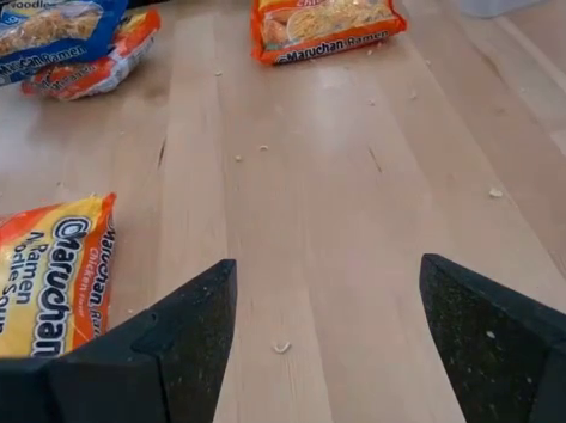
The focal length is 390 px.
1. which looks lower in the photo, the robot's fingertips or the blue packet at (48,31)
the robot's fingertips
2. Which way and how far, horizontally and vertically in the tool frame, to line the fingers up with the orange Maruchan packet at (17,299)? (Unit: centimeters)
left: 15.5 cm; down: 5.8 cm
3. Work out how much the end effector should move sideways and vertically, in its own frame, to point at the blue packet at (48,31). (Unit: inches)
left: 8.7 in; up: 3.4 in
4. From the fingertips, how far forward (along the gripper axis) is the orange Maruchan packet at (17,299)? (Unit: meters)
0.080 m
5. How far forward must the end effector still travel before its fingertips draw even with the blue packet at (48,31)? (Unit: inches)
10.7 in
